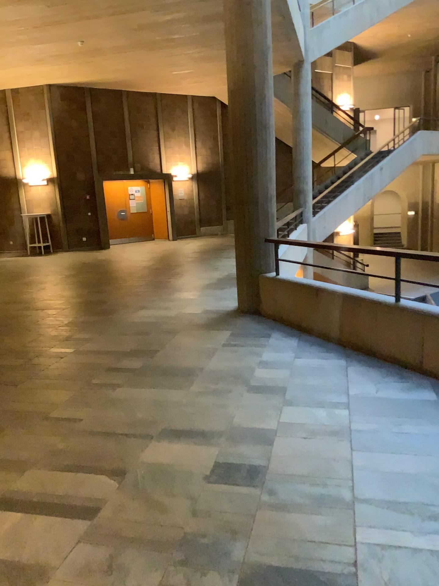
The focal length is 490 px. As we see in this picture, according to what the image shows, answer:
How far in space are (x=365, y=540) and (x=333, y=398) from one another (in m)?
1.47

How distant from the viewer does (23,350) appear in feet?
16.2

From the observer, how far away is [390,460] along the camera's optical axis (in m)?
2.69

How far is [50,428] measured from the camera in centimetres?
331

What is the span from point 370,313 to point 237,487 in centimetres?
238

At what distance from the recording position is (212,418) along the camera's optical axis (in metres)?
3.30

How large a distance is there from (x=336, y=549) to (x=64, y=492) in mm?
1407

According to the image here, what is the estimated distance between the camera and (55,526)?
2.29m

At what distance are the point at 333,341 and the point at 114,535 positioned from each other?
311cm

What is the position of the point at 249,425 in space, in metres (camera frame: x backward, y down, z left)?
(-3.18, 0.91, -0.20)

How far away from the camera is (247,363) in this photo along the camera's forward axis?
4.31 metres

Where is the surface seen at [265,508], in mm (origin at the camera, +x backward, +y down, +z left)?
(-2342, 1068, -225)

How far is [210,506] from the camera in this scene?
239cm

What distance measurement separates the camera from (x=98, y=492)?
2.54m

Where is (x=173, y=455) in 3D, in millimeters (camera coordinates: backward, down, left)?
(-2861, 995, 264)

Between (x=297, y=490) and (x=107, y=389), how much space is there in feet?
6.35

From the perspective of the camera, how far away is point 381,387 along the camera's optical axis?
3.68m
